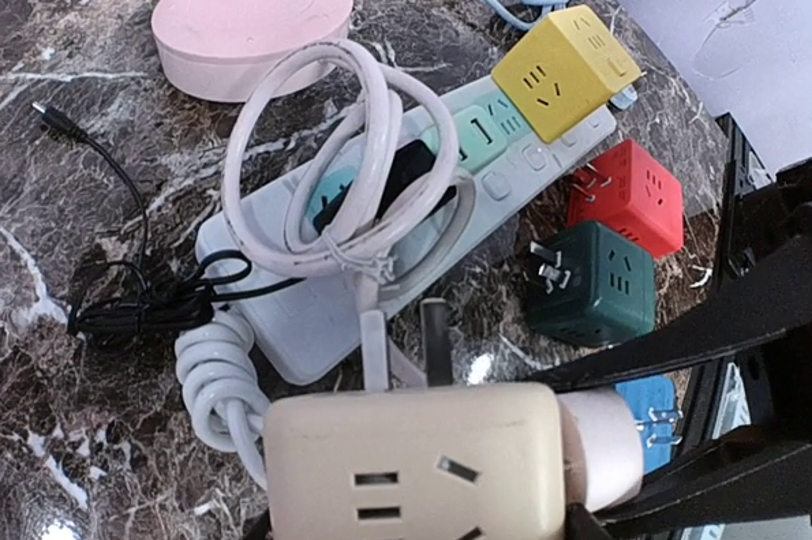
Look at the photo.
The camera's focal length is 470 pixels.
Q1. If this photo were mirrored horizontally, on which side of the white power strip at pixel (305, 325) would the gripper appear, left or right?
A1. left

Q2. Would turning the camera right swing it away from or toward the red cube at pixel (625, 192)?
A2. toward

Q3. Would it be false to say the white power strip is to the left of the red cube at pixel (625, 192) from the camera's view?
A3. no

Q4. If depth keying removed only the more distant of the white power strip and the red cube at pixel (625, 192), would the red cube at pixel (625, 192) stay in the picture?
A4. no

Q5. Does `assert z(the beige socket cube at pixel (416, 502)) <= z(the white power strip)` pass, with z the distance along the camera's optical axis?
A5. yes

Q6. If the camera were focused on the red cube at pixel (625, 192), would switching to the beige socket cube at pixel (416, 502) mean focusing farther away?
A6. no

